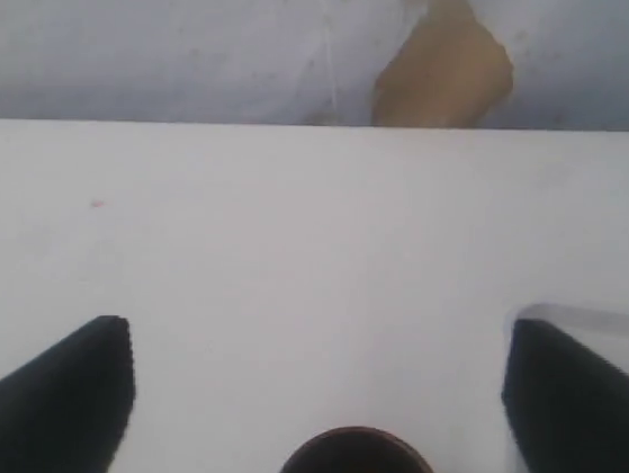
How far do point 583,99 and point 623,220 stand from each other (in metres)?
0.13

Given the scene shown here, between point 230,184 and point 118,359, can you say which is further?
point 230,184

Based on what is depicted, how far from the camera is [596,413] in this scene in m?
0.09

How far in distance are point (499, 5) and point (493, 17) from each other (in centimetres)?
1.0

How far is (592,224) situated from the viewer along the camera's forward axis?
0.39 metres

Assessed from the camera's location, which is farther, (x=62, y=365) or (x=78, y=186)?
(x=78, y=186)

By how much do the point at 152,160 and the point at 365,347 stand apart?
251mm

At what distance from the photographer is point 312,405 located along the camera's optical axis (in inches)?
12.69

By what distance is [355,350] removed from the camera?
343 millimetres

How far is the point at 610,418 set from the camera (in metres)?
0.09

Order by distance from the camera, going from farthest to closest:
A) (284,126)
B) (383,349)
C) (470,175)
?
(284,126), (470,175), (383,349)

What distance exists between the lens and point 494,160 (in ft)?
1.45

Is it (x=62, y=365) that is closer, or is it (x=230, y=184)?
(x=62, y=365)

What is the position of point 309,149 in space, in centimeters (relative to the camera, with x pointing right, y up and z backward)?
(-0.4, 7.5, -46.9)

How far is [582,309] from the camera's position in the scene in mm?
346

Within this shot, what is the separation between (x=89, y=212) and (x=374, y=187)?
22.4cm

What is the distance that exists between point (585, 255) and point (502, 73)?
17.3cm

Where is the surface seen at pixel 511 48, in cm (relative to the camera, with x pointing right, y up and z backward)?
(15.9, 15.1, -44.2)

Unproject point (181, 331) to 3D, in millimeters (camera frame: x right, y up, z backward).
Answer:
(-85, -61, -360)

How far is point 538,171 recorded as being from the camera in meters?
0.43

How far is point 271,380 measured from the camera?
334mm

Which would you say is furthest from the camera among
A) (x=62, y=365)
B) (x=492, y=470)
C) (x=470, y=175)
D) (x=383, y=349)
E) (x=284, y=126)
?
(x=284, y=126)

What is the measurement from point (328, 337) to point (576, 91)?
0.30 metres
